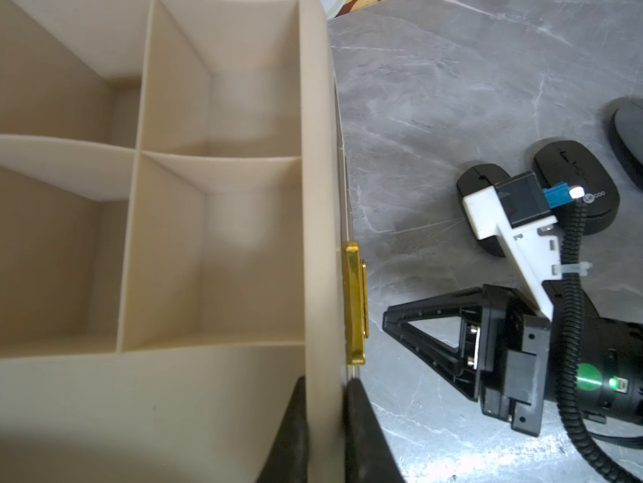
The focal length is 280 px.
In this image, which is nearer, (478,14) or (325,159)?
(325,159)

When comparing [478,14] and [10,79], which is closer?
[10,79]

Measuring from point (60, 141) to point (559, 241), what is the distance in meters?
0.270

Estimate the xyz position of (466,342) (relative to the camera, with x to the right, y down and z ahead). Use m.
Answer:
(0.103, 0.066, 0.200)

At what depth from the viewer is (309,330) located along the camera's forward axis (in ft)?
0.247

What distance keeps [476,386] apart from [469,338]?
0.029 meters

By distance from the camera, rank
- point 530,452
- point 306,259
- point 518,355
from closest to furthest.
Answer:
point 306,259, point 518,355, point 530,452

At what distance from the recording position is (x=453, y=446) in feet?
0.952

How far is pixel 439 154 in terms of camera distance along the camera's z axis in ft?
1.110

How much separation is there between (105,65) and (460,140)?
0.340 m

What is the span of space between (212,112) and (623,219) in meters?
0.410

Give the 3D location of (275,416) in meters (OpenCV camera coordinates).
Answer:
(-0.018, 0.063, 0.110)

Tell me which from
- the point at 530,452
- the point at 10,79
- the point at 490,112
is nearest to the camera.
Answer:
the point at 10,79

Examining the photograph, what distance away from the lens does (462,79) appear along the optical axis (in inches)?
13.73

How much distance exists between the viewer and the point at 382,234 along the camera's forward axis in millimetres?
334

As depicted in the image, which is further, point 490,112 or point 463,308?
point 490,112

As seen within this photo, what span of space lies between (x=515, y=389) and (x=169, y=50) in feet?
0.765

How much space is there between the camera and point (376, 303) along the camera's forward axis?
1.059 ft

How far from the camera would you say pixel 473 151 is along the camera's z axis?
33.2 centimetres

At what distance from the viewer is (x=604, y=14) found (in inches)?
13.13

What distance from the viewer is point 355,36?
0.382 m

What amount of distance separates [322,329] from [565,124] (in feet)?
1.323

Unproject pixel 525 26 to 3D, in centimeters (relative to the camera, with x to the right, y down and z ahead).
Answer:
(25.7, -25.3, 34.7)
